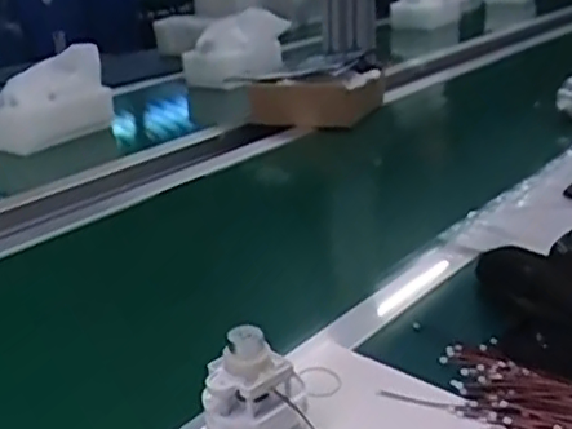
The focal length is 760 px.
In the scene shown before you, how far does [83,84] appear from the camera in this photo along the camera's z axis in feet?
4.460

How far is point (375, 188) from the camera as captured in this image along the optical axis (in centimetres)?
138.0

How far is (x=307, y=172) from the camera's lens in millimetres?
1367

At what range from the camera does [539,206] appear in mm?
858

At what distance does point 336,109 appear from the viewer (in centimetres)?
127.9

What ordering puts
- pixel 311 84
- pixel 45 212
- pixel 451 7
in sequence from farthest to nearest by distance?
pixel 451 7 > pixel 311 84 > pixel 45 212

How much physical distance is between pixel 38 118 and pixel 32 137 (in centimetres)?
3.7

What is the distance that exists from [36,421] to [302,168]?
647 mm

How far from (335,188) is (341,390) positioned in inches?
31.87

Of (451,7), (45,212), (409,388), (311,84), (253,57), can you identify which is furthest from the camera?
(451,7)

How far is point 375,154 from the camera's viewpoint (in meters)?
1.338

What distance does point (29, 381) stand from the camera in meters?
0.925

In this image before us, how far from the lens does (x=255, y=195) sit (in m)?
1.412

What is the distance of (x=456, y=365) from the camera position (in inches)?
23.22

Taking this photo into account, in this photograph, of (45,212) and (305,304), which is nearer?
(45,212)

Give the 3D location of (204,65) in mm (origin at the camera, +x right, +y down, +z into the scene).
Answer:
(-178, -326, 1665)

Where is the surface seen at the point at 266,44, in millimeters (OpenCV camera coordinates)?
(-42, -366, 1649)

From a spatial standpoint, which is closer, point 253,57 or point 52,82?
point 52,82

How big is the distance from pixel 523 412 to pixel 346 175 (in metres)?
0.844

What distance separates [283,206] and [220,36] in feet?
1.606

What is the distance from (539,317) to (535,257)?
6.2cm

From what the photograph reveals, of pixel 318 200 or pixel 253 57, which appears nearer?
pixel 318 200

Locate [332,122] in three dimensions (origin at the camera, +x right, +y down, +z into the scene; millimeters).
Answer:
(78, -156, 1295)
